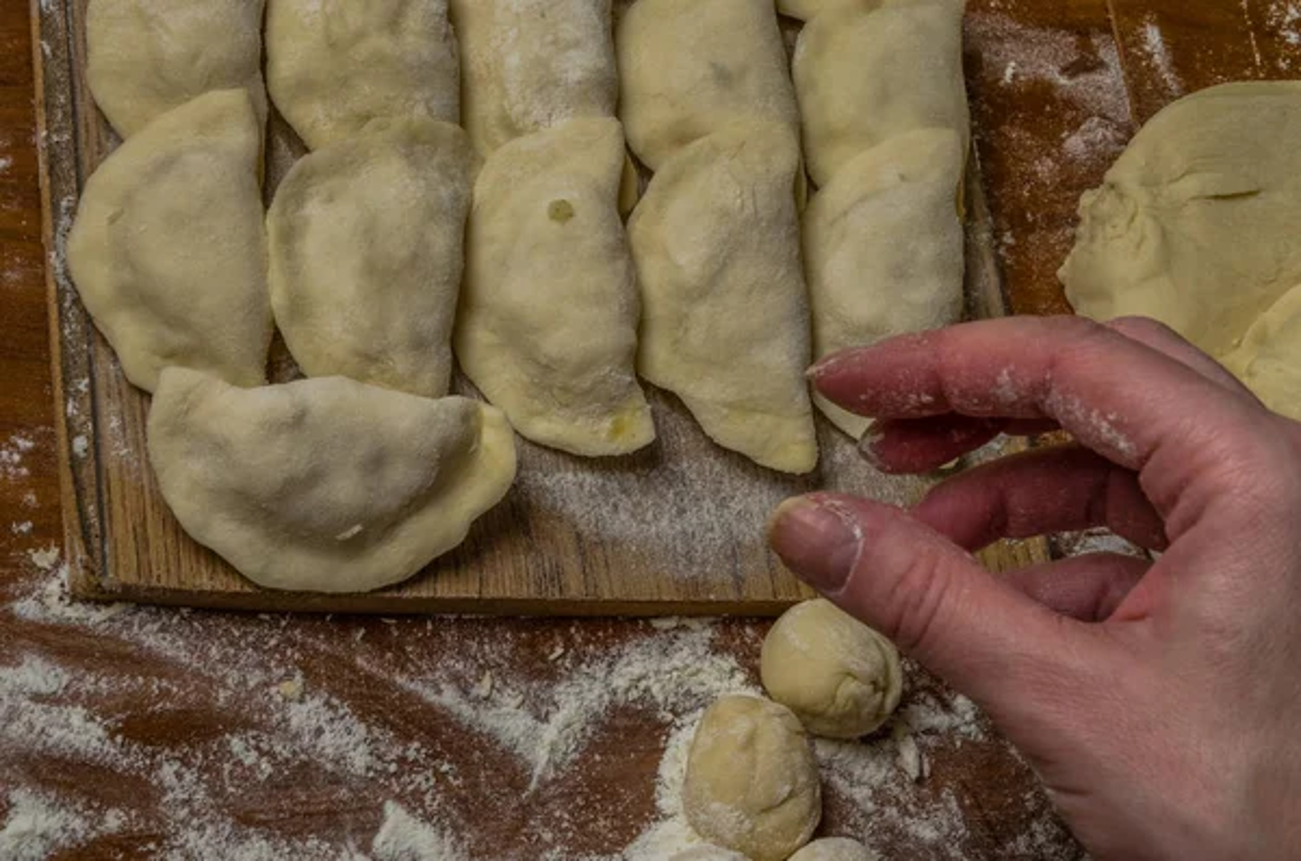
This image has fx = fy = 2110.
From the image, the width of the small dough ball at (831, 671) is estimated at 2.9 cm.
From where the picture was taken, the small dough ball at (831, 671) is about 41.6 cm away.
